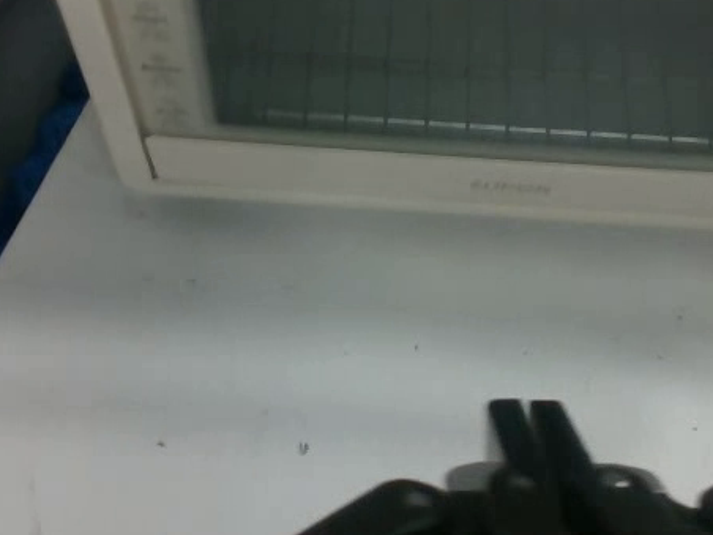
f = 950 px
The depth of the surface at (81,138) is 0.605 metres.
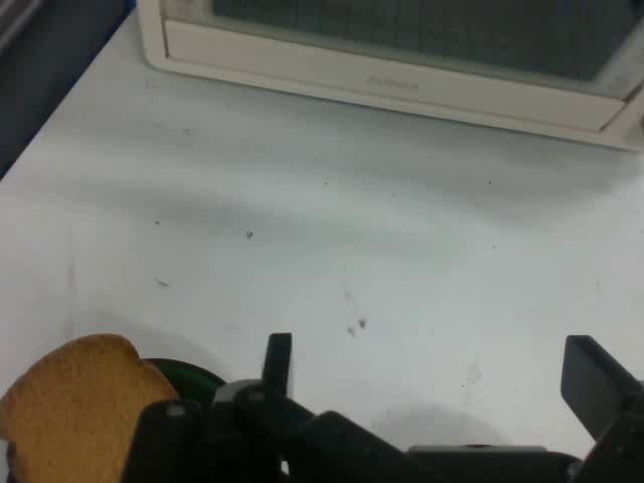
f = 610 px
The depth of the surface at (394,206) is 0.555 metres.
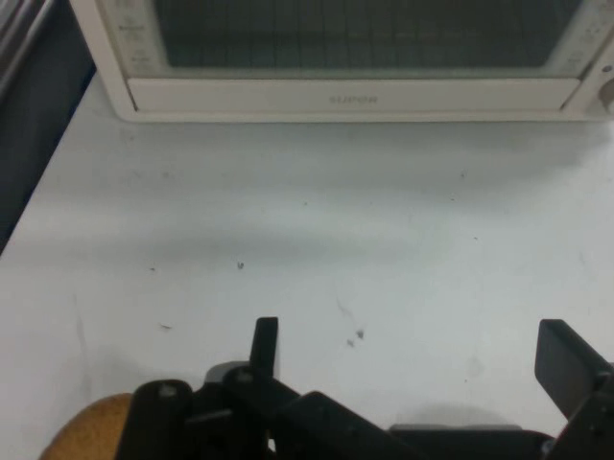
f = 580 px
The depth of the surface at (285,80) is 0.506 metres.
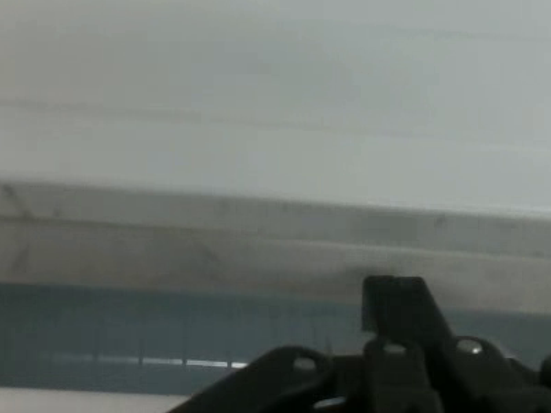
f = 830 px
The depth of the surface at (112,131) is 0.182 metres.
